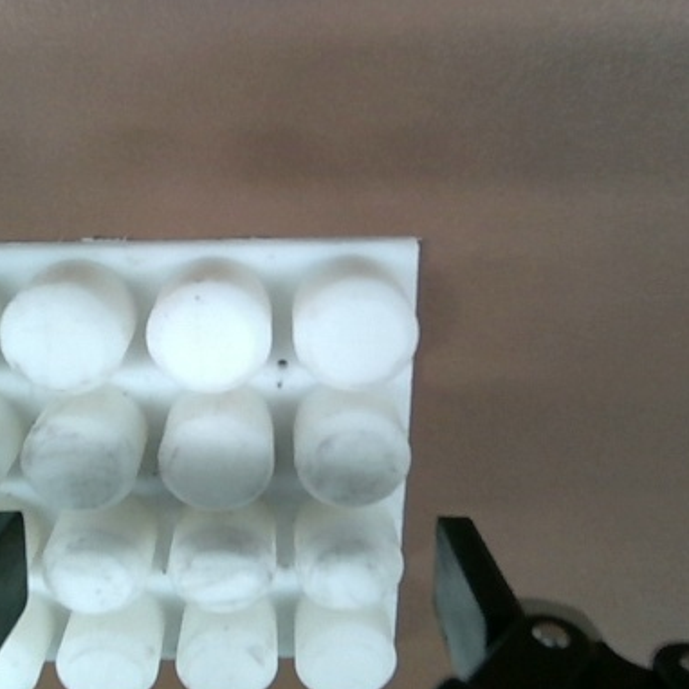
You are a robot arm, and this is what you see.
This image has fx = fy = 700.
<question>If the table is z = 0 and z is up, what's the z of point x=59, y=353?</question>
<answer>1.9cm</answer>
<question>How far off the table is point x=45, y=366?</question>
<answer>1.9cm</answer>
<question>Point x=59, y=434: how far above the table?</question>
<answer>1.9cm</answer>
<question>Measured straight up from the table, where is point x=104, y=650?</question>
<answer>1.7cm</answer>
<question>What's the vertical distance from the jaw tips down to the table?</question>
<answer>2.3cm</answer>
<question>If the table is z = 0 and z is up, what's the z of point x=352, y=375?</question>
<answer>1.9cm</answer>
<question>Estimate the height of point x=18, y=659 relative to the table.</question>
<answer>1.7cm</answer>
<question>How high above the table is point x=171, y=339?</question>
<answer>1.9cm</answer>
